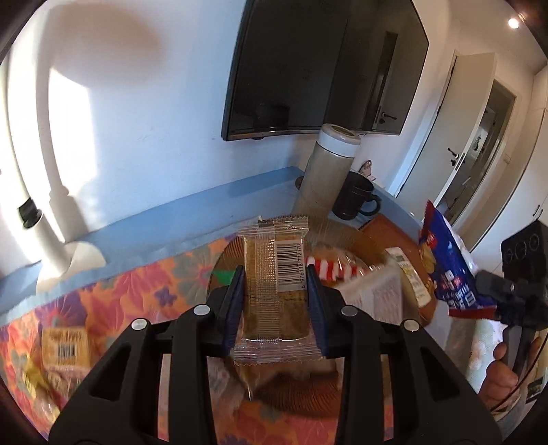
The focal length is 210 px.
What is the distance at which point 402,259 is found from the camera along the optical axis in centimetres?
33.6

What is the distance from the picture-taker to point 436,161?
146.4 centimetres

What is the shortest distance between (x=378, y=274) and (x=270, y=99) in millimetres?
263

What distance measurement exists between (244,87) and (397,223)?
1.396ft

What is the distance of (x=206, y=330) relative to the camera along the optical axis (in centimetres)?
6.8

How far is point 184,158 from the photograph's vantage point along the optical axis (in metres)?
0.346

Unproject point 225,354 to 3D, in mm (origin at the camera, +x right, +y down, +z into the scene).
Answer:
(-17, 48, 63)

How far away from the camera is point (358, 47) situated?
30.1 centimetres

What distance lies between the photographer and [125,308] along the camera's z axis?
0.201 meters

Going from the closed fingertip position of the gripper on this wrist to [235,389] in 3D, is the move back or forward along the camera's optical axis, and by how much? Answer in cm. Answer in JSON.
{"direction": "forward", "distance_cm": 3.1}

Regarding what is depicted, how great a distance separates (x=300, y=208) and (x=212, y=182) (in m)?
0.193

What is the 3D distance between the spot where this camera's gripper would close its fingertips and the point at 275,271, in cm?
2.1

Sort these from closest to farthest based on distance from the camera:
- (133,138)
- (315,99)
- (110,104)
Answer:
(110,104) → (133,138) → (315,99)

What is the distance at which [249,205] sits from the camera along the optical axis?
42.3 centimetres

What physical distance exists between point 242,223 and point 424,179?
6.648ft

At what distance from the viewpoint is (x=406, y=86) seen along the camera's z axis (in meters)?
0.581

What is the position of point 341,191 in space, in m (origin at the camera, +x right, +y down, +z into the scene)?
(0.144, -0.059, 0.430)

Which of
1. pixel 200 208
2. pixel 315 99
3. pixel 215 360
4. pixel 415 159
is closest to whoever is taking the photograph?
pixel 215 360

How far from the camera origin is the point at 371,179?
1.083m

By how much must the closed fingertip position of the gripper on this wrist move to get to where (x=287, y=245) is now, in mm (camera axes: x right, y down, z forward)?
(8, -20, -14)

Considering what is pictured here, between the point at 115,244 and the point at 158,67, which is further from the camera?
the point at 115,244

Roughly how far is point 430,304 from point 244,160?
0.486 meters

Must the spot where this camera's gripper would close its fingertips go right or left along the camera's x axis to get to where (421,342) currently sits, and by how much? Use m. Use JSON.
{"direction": "right", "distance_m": 0.052}

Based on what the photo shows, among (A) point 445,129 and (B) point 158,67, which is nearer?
(B) point 158,67

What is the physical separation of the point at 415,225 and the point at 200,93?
1.661ft

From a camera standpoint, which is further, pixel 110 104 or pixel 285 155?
pixel 285 155

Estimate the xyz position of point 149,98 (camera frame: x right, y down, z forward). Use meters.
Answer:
(-0.181, -0.177, 0.231)
